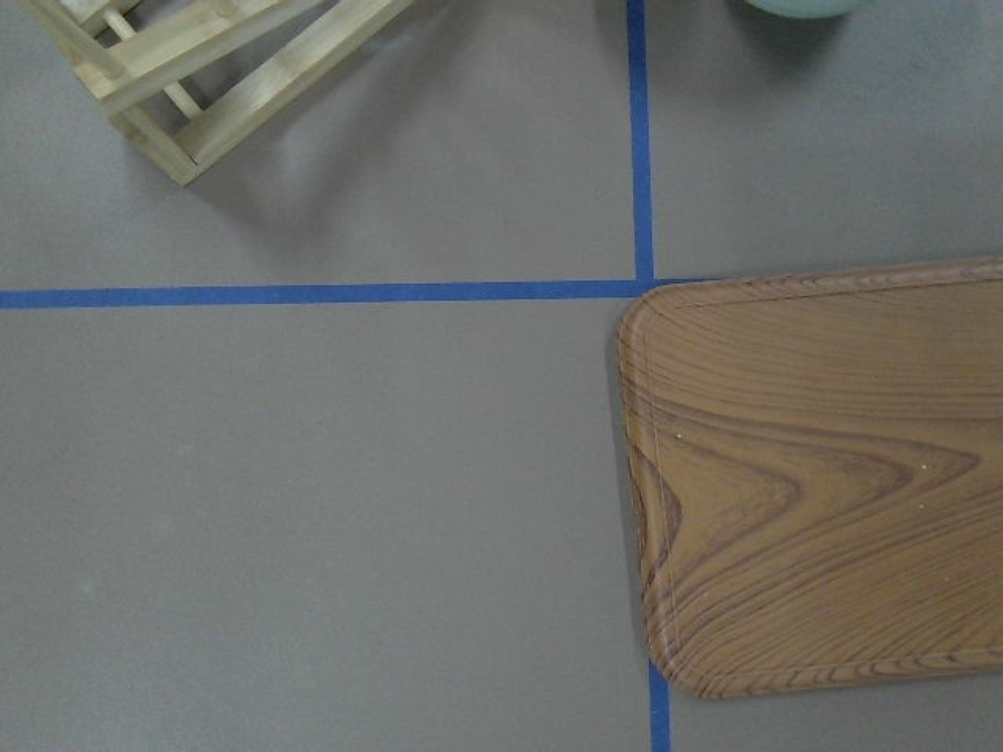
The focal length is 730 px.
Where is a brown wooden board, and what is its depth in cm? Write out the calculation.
Location: (815, 488)
Endpoints: (805, 275), (838, 686)
Size in pixels = sqrt((838 - 805)^2 + (686 - 275)^2) = 412 px
Physical size ≈ 21.5 cm
Distance from the camera = focal length * physical size / size in pixels = 730 * 21.5 / 412 = 38.1 cm
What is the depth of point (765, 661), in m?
0.375
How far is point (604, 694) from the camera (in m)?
0.384
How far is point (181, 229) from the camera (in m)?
0.406
